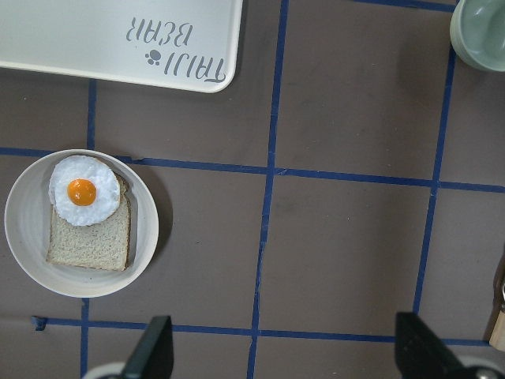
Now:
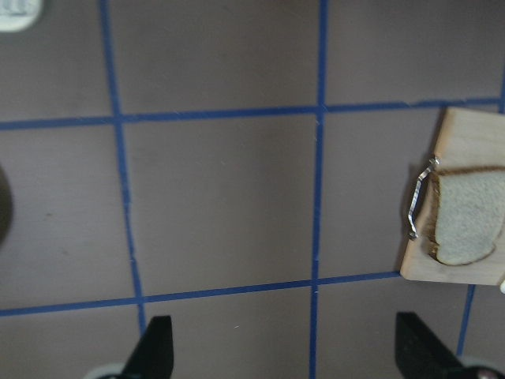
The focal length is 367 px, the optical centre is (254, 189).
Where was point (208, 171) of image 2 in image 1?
[335, 224]
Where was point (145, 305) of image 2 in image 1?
[258, 338]
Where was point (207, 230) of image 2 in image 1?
[324, 275]
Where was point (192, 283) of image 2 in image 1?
[302, 323]
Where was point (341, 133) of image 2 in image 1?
[450, 206]
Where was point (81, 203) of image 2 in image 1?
[225, 236]
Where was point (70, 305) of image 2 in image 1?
[192, 328]
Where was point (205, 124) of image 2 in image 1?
[339, 184]
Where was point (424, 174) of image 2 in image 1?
out of view
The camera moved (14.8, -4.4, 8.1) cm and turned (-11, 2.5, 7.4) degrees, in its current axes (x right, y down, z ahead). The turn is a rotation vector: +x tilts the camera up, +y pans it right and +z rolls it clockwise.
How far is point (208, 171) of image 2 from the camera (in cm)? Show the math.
Same point in image 1: (335, 224)
Lens distortion: small
Without the rotation = (335, 224) rotated by (11, -2.5, -7.4) degrees = (318, 144)
Parallax in x = 318 - 208 = 110 px
Pixels from centre = 318 - 254 = 64 px
Depth = (focal length × move right - pixels from centre × move ahead) / parallax = (367 × 14.8 - 64 × 8.1) / 110 = (5431.6 - 518.4) / 110 = 4913.2 / 110 = 44.7 cm
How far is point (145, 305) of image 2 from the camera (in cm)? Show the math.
Same point in image 1: (258, 338)
Lens distortion: small
Without the rotation = (258, 338) rotated by (11, -2.5, -7.4) degrees = (256, 260)
Parallax in x = 256 - 145 = 111 px
Pixels from centre = 256 - 254 = 2 px
Depth = (focal length × move right - pixels from centre × move ahead) / parallax = (367 × 14.8 - 2 × 8.1) / 111 = (5431.6 - 16.2) / 111 = 5415.4 / 111 = 48.8 cm
